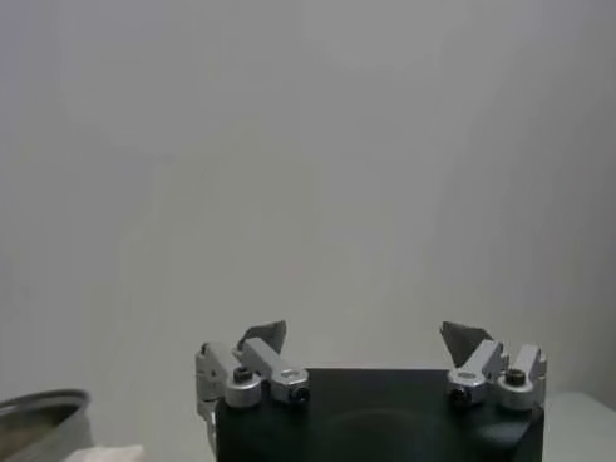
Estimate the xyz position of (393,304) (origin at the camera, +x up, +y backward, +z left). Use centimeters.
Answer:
(-10.5, -58.0, -12.3)

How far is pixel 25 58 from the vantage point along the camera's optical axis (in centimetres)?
61.9

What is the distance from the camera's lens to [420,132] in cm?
58.7

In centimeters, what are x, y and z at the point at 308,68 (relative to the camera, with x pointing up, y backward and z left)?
(23.5, -59.8, -0.1)

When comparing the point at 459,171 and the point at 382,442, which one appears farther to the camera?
the point at 459,171

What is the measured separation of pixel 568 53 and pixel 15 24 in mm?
807

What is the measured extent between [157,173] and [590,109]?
64.5 centimetres

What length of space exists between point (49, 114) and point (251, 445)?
0.644 metres

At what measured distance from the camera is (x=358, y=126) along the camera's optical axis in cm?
59.1

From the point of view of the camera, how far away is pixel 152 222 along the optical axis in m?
0.600

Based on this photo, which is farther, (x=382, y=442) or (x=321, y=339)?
(x=321, y=339)

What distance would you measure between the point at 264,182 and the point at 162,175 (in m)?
0.144

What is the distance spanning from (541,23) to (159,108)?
22.70 inches

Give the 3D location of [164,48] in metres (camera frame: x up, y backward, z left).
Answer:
(0.263, -0.611, 0.204)

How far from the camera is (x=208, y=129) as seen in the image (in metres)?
0.602

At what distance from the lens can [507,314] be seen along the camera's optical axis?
57.7 cm

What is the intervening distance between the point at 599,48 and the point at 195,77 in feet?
1.981

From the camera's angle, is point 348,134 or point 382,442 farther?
point 348,134

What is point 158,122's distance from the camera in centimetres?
60.6

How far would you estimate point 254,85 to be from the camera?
1.972ft

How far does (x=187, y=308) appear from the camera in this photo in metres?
0.594
